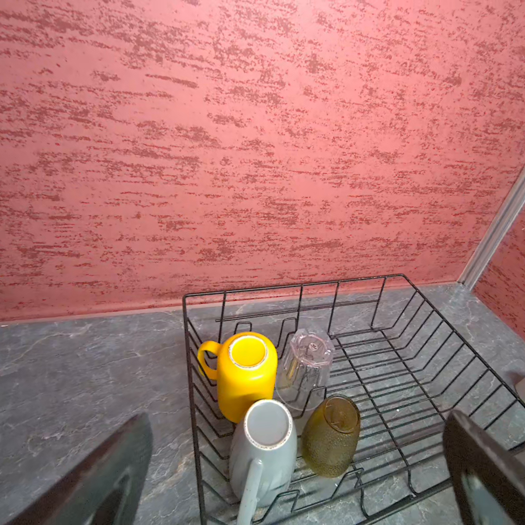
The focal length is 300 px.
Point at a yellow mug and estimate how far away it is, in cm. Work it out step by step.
Position in the image: (245, 374)
Opposite edges: (217, 384), (277, 357)
Size in the image = √((277 - 217)² + (384 - 357)²) = 66 px
Real size ≈ 8.2 cm
Distance = focal length × real size / size in the image = 300 × 8.2 / 66 = 37.3 cm
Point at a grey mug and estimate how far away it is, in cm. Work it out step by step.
Position in the image: (263, 449)
Opposite edges: (229, 462), (295, 462)
Size in the image = 295 - 229 = 66 px
Real size ≈ 7.1 cm
Distance = focal length × real size / size in the image = 300 × 7.1 / 66 = 32.3 cm
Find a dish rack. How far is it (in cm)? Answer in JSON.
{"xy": [409, 369], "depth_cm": 56.1}
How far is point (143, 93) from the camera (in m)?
0.400
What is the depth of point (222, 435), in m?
0.406
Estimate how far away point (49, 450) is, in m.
0.367
